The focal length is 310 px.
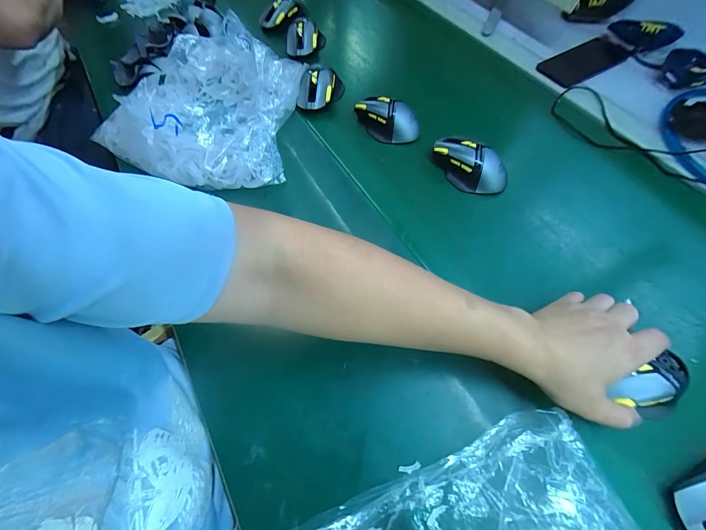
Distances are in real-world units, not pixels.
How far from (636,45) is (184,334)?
0.902m

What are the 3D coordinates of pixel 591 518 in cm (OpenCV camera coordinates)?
(20.3, 21.5, 26.7)

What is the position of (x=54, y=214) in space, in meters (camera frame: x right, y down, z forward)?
(-0.146, -0.025, 0.154)

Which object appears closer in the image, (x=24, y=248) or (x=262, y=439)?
(x=24, y=248)

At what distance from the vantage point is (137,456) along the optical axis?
278 millimetres

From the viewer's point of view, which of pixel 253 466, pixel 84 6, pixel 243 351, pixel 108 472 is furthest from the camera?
pixel 84 6

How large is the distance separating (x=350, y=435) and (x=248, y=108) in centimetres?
52.0

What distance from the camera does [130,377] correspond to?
0.941 ft

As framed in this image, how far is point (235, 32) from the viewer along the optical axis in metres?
0.520

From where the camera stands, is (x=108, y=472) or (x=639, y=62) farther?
(x=639, y=62)

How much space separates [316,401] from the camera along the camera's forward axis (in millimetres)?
333

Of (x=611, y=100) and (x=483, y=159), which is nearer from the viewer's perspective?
(x=483, y=159)

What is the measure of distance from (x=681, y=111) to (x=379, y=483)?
2.259 ft

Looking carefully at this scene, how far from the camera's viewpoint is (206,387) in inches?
13.33

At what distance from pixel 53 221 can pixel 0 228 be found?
1.9cm

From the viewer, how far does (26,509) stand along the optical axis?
0.188 metres

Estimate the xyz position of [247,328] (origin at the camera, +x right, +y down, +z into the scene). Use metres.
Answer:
(-0.120, 0.073, 0.357)

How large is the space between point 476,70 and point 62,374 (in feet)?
2.416

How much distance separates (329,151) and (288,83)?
0.163 metres

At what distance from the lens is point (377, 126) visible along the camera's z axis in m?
0.511

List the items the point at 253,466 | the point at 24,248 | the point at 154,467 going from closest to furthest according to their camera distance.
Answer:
the point at 24,248 → the point at 154,467 → the point at 253,466

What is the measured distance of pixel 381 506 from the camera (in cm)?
28.4

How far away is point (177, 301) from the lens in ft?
0.611
